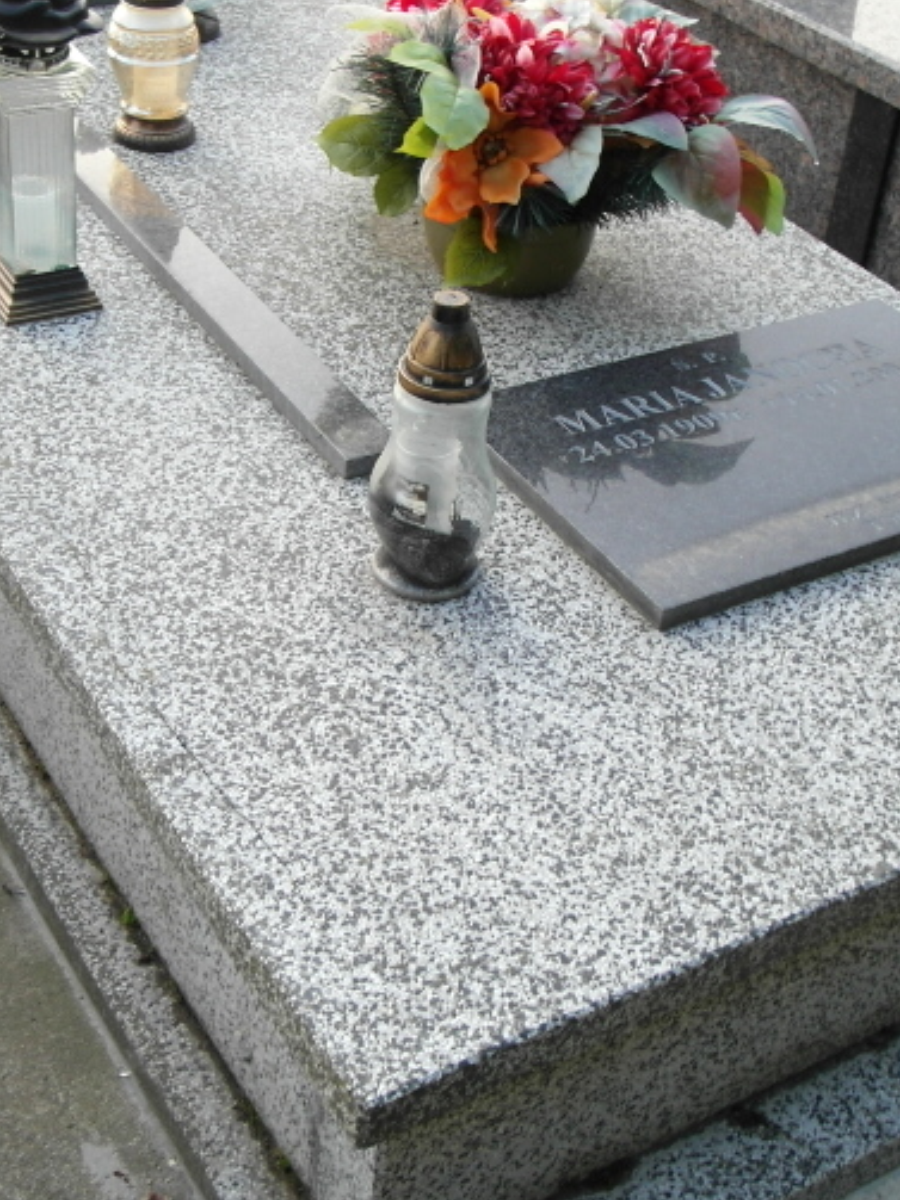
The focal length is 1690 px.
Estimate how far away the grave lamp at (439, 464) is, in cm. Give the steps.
Opposite edges: (435, 292), (435, 601)
Physical size ≈ 24.3 cm
Apparent size = 601 − 292 = 309 px
Distance from the camera = focal length × physical size / apparent size = 1690 × 24.3 / 309 = 132.9 cm
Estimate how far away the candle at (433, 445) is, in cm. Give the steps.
Opposite edges: (437, 292), (435, 601)
Physical size ≈ 24.2 cm
Apparent size = √((437 − 435)² + (601 − 292)²) = 309 px
Distance from the camera = focal length × physical size / apparent size = 1690 × 24.2 / 309 = 132.4 cm
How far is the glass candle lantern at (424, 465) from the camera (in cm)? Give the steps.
Opposite edges: (436, 292), (434, 601)
Physical size ≈ 24.2 cm
Apparent size = √((436 − 434)² + (601 − 292)²) = 309 px
Distance from the camera = focal length × physical size / apparent size = 1690 × 24.2 / 309 = 132.4 cm
